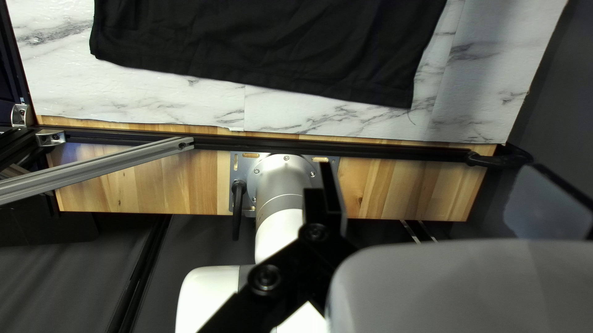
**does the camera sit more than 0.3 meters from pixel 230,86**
yep

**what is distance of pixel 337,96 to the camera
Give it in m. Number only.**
0.507

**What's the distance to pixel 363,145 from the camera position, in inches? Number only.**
21.9

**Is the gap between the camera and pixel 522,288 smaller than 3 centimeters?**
nope

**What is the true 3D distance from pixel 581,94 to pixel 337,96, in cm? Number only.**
37.3

